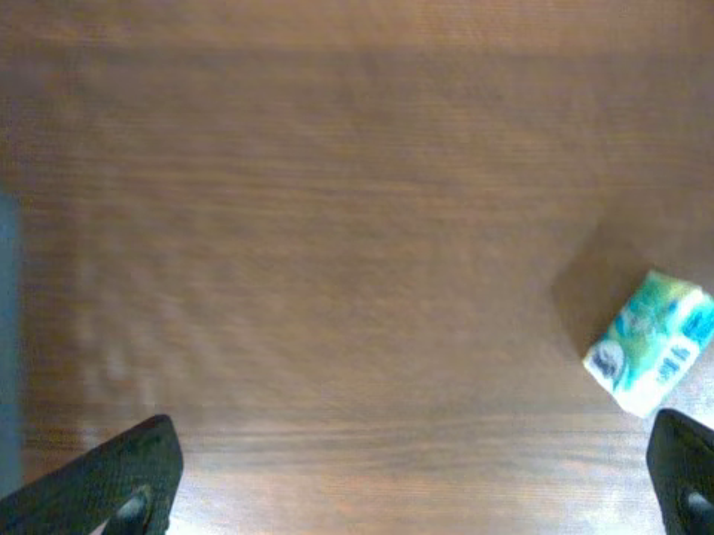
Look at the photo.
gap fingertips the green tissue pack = 21.6 centimeters
